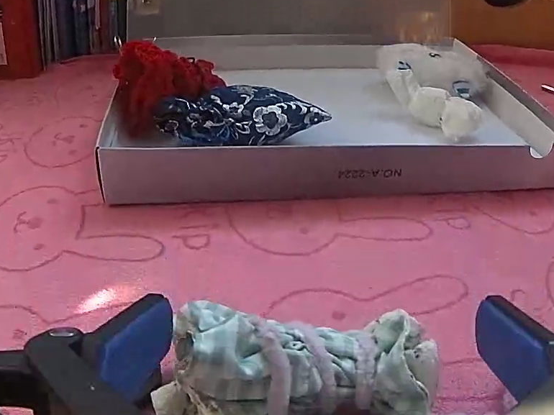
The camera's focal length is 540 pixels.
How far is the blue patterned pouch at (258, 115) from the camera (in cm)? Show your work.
Real size: about 11.0 cm
Opposite edges: (155, 115), (330, 115)
Apparent size = 330 - 155 = 175 px
Distance from the camera = focal length * real size / apparent size = 540 * 11.0 / 175 = 33.9 cm
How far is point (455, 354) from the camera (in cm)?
20.9
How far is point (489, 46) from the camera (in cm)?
57.0
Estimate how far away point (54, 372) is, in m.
0.08
